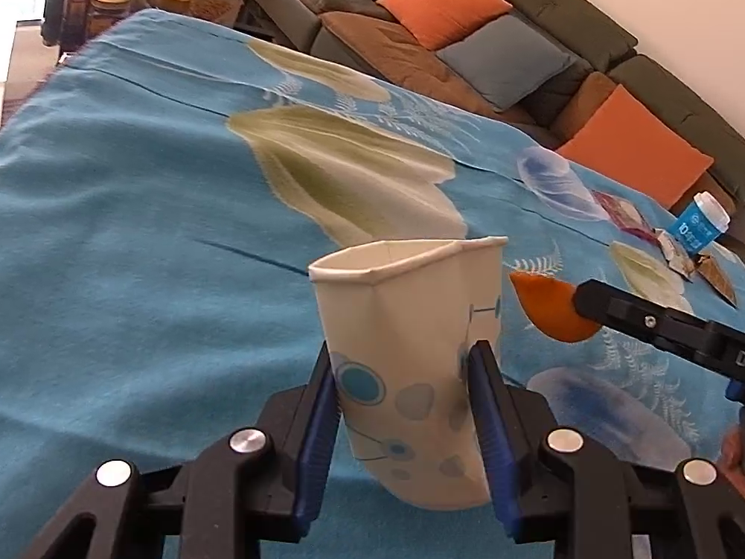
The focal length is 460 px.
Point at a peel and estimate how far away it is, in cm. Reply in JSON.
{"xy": [548, 304], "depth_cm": 20.9}
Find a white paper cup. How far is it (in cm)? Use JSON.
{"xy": [410, 353], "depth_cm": 9.7}
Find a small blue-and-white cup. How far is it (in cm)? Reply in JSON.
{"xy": [702, 223], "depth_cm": 47.1}
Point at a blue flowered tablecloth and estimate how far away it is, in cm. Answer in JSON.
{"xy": [65, 294], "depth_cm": 13.0}
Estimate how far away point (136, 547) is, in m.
0.05
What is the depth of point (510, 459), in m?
0.07
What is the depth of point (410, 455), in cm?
10.3
